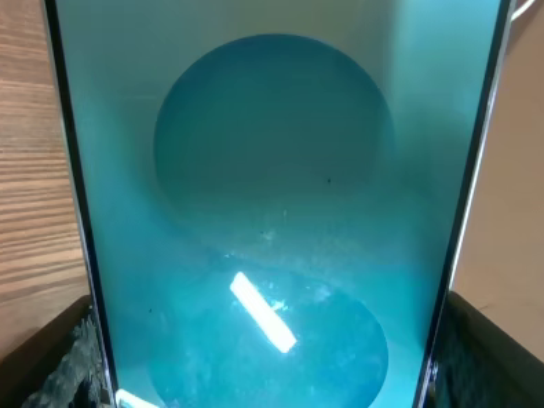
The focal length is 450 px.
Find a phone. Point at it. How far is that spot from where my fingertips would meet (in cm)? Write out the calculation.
Where the fingertips would meet: at (264, 319), depth: about 9.5 cm
Phone: at (277, 40), depth: about 7.1 cm
Forward = object depth - fingertip depth = 7.1 - 9.5 = -2.4 cm
Right of the fingertips: about 0.2 cm
Down from the fingertips: about -5.3 cm
Total distance = sqrt(forward^2 + right^2 + down^2) = sqrt((-2.4)^2 + 0.2^2 + (-5.3)^2) = 5.8 cm
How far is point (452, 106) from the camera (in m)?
0.073
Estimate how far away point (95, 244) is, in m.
0.079
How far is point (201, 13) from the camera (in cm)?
7.0
